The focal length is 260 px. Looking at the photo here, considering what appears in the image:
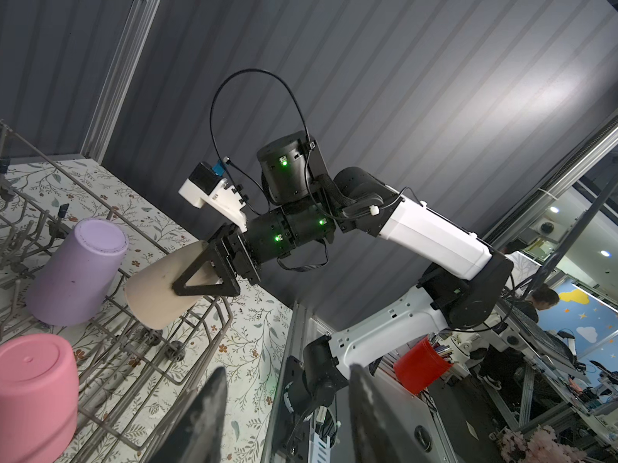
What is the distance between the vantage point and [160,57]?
631 mm

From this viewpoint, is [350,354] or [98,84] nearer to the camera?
[350,354]

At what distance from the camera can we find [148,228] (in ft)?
2.04

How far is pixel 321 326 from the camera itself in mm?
806

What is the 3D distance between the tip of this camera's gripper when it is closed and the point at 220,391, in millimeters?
24

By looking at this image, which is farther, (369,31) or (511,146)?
(511,146)

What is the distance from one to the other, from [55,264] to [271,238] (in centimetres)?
26.5

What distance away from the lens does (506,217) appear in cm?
70.1

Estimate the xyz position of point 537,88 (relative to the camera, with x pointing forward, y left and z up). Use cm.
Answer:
(61.3, -49.6, 29.4)

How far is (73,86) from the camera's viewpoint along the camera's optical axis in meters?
0.56

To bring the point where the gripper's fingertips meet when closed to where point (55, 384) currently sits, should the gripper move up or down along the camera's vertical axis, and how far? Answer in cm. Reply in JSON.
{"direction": "down", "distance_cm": 7.0}

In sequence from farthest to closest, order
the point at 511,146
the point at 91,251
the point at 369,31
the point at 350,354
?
the point at 511,146 > the point at 369,31 > the point at 350,354 > the point at 91,251

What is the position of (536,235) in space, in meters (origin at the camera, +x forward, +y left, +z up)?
(0.687, -0.554, -0.008)

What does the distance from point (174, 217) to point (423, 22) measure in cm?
78.2

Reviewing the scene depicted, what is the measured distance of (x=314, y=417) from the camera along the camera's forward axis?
534 millimetres

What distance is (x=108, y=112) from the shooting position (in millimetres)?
668

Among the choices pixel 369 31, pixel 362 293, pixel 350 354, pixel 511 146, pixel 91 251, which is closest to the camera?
pixel 91 251

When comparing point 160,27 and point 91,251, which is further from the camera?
point 160,27

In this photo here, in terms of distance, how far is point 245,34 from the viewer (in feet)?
1.99

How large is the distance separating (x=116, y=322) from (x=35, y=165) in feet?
1.38

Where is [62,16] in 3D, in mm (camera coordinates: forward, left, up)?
(464, 478, 391)

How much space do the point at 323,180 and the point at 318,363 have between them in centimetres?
32.4

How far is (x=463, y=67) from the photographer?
60.6 cm

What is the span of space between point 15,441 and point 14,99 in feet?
1.98

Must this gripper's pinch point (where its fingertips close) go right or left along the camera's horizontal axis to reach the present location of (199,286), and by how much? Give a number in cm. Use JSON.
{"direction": "left", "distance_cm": 12.2}

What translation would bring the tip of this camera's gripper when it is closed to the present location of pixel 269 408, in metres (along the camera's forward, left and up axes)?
(0.393, 0.068, -0.262)

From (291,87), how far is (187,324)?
1.831ft
